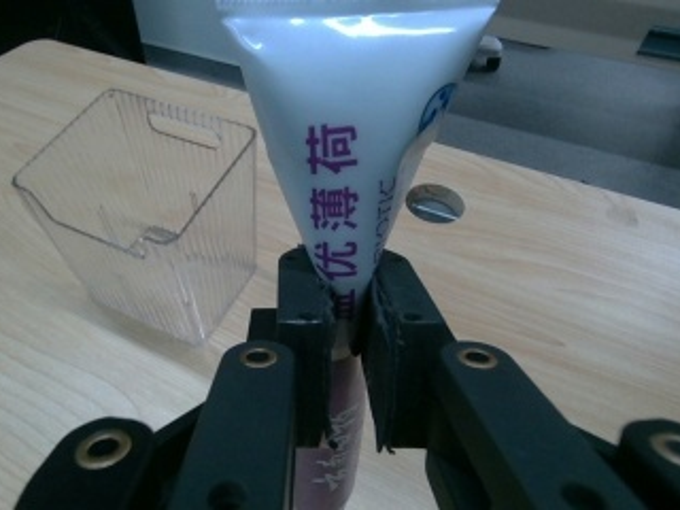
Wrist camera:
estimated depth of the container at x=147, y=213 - 341 millimeters
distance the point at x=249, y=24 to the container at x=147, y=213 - 309 millimeters
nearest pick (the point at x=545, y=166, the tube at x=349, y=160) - The tube at x=349, y=160
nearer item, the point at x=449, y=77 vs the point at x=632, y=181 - The point at x=449, y=77
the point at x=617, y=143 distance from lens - 1515 millimeters
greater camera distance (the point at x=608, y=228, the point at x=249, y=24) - The point at x=608, y=228
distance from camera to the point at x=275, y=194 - 398 millimeters
